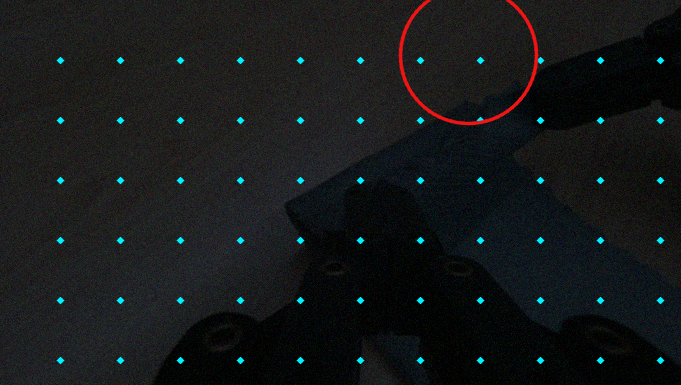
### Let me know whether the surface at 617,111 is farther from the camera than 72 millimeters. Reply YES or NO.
YES

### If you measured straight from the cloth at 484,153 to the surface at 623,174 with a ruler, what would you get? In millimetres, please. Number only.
126

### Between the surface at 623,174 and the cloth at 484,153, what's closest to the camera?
cloth at 484,153

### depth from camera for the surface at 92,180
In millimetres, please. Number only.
145

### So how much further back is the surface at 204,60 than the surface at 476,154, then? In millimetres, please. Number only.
61

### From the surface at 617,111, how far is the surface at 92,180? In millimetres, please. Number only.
213

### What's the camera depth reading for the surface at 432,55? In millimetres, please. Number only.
221

